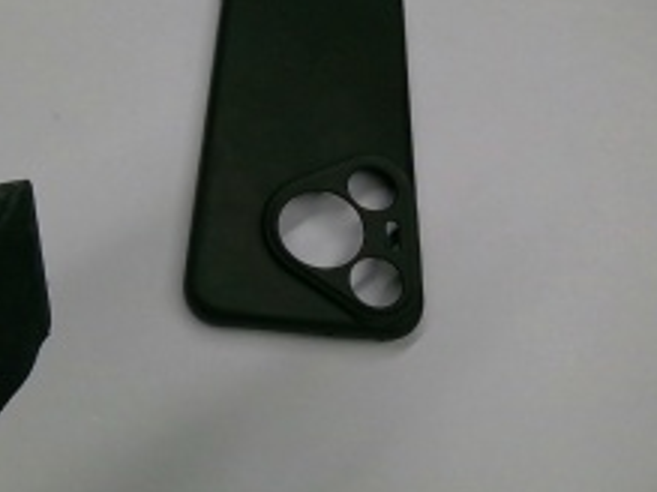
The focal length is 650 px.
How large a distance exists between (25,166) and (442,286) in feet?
0.48

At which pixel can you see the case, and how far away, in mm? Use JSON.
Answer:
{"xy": [310, 127], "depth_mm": 236}

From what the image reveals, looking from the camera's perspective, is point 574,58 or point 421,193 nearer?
point 421,193

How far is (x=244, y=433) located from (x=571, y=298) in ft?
0.42

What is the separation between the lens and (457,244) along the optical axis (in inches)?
9.44

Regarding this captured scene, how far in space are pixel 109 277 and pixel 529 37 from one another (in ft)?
0.71

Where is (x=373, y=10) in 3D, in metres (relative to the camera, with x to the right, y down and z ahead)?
(0.019, -0.100, 0.271)

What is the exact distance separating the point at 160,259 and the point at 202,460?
6.4cm

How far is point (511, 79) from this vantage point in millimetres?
284

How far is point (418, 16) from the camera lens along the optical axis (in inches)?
11.38

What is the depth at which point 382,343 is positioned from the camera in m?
0.22

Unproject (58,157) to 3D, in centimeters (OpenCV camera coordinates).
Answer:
(-9.2, -3.0, 21.9)

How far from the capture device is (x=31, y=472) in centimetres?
17.7

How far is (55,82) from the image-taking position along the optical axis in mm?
232

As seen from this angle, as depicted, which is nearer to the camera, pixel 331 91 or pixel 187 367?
pixel 187 367

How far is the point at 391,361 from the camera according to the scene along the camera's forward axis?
214mm

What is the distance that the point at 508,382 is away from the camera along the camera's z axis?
0.22m

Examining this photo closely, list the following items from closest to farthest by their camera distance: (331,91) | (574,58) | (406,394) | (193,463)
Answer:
(193,463)
(406,394)
(331,91)
(574,58)
